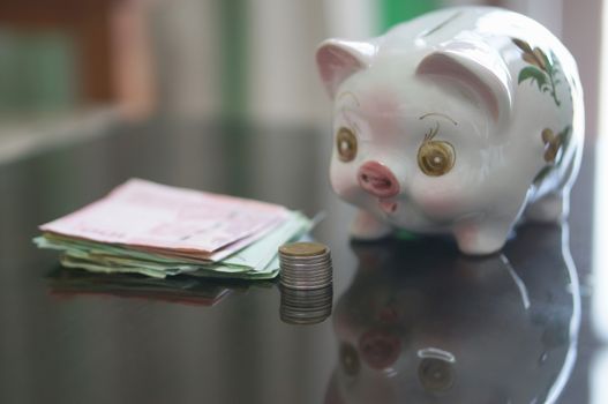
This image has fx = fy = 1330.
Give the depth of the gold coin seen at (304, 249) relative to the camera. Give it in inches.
roughly 21.7 inches

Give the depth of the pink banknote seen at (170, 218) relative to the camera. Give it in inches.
roughly 24.8 inches

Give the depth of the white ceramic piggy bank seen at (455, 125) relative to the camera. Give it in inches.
roughly 21.8 inches

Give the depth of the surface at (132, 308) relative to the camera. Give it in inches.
roughly 21.4 inches

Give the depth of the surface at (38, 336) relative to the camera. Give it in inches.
roughly 20.4 inches

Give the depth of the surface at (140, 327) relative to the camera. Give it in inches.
roughly 20.6 inches

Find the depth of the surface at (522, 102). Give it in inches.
roughly 22.2 inches

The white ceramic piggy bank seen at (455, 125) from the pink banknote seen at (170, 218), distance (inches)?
roughly 6.0 inches

